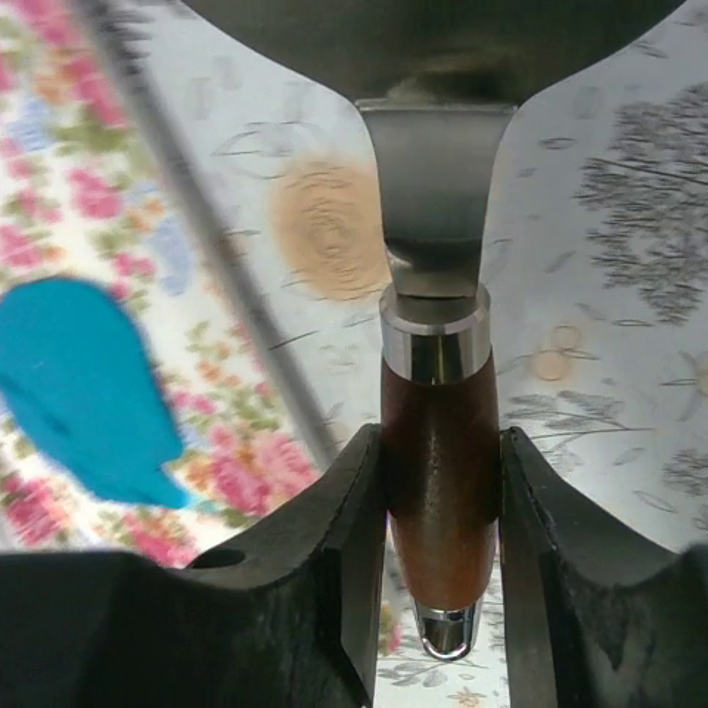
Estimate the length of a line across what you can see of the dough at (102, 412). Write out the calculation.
Real size ≈ 11.5 cm
Opposite edges: (17, 286), (168, 508)
Size in the image = √((168 − 17)² + (508 − 286)²) = 268 px
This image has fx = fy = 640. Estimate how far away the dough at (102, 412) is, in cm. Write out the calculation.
Distance = focal length × real size / size in the image = 640 × 11.5 / 268 = 27.5 cm
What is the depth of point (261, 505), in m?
0.272
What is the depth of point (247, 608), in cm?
4.4
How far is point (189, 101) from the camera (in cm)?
19.4
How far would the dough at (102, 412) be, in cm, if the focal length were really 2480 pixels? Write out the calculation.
Distance = focal length × real size / size in the image = 2480 × 11.5 / 268 = 106.4 cm
